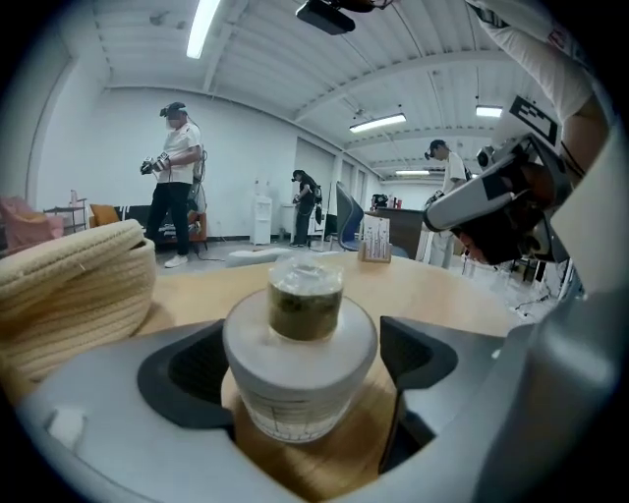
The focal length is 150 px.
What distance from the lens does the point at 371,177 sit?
517.5cm

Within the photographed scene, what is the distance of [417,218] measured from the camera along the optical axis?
1225mm

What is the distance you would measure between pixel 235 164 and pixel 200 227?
144.7cm

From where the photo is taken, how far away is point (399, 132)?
9.114 ft

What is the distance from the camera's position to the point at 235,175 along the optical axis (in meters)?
2.444

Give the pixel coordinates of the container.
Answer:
(300, 345)

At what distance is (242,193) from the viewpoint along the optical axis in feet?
8.580

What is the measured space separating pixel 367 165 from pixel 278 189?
3.714m

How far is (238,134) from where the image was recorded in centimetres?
222.4

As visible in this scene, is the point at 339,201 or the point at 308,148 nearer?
the point at 339,201

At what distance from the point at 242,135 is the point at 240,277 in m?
3.280

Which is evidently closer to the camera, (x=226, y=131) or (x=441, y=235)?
(x=441, y=235)

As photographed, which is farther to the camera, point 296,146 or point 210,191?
point 296,146

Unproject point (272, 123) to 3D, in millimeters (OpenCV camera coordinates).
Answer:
(-860, -2755, 2581)

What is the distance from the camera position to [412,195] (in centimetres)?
505.9

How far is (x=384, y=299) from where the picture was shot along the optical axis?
0.236 meters

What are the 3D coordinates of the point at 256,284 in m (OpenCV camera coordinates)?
(-0.097, 0.060, 0.241)

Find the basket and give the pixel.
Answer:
(69, 286)

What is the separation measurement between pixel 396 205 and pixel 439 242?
0.834 metres
